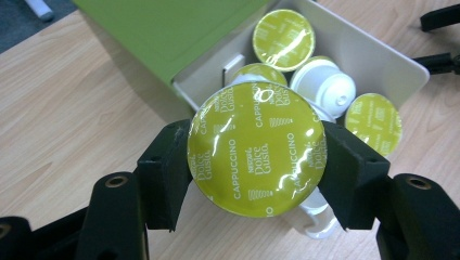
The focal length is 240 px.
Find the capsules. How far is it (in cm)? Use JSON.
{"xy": [284, 40], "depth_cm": 19.8}
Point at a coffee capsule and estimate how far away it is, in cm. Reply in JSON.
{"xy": [257, 147], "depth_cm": 7.7}
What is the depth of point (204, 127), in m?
0.082
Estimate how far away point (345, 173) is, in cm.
7.4
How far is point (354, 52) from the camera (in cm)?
19.1
